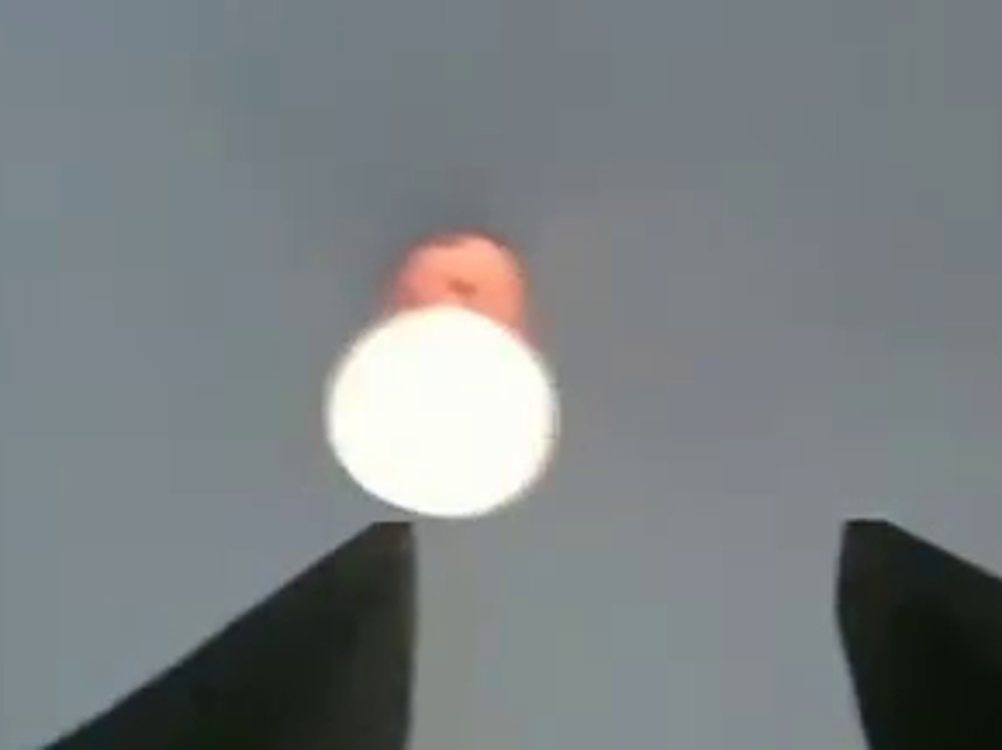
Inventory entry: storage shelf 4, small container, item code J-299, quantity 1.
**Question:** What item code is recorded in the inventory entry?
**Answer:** J-299

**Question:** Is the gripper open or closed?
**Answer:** It is open.

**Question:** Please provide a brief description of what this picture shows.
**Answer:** The picture shows a bright white round object, with a reddish-orange part visible behind it, against a plain grey surface, with two dark gripper fingers at the lower edge.

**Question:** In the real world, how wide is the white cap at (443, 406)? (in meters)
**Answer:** 0.029 meters

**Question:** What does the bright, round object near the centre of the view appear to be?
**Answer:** It appears to be a smooth white cap or lid, although its exact identity is uncertain.

